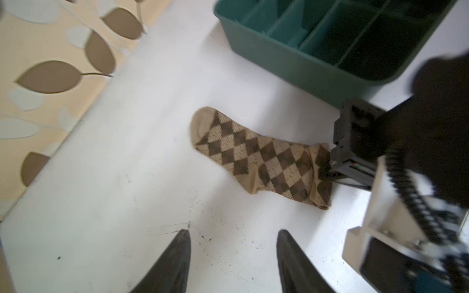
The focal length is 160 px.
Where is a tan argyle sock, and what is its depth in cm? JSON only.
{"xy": [271, 164], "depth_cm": 26.8}
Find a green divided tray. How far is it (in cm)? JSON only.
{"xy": [325, 34], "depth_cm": 28.6}
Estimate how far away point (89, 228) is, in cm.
33.8
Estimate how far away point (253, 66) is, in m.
0.34
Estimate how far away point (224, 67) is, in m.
0.36
